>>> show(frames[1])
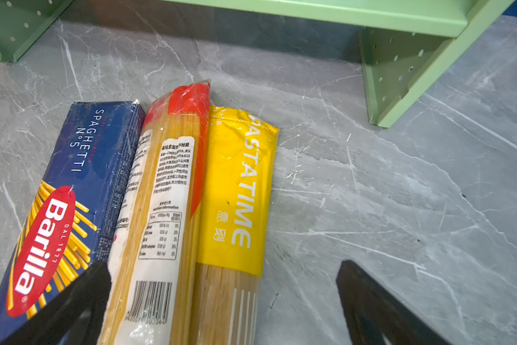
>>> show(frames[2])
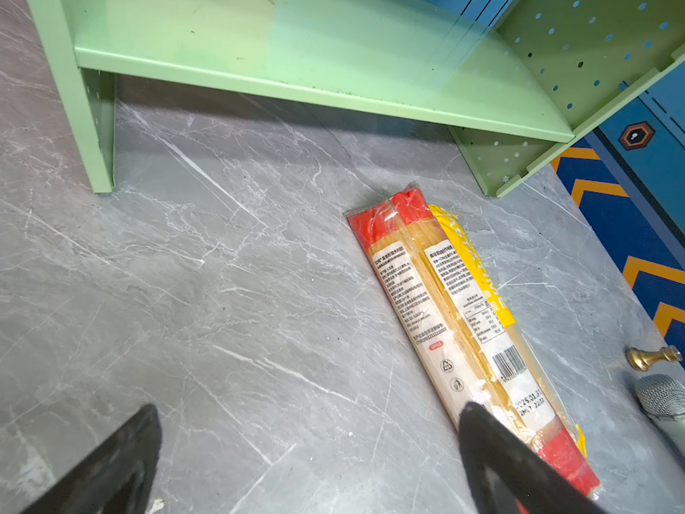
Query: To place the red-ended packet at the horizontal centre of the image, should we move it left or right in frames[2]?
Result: left
